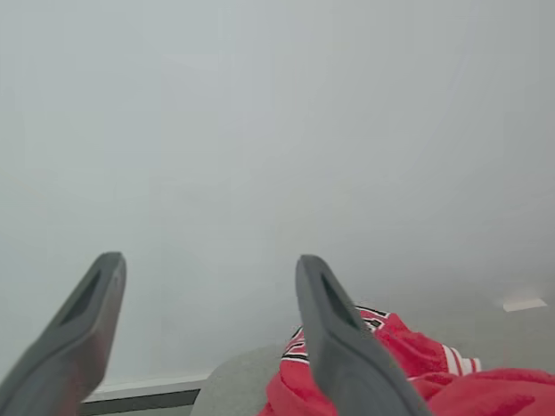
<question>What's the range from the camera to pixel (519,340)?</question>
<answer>0.471 metres.</answer>
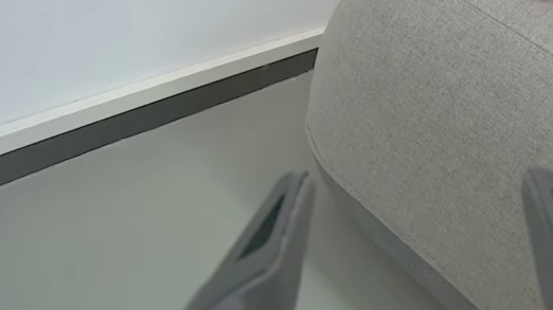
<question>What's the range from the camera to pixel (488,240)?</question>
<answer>0.373 metres.</answer>
